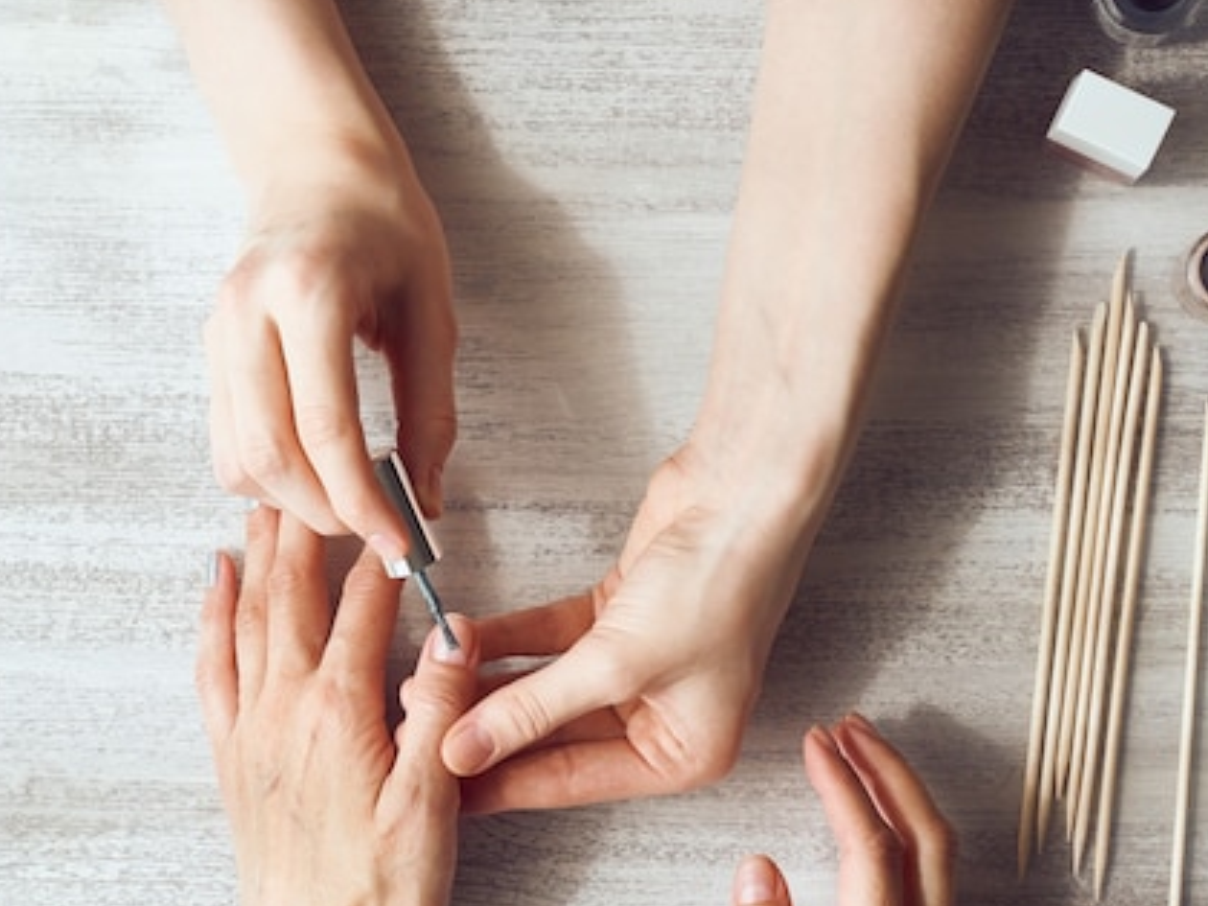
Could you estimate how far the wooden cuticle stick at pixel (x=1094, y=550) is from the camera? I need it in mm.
about 656 millimeters
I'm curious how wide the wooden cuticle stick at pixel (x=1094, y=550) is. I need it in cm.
about 0.5 centimeters
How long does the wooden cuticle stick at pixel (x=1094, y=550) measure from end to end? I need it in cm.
about 15.8 centimeters
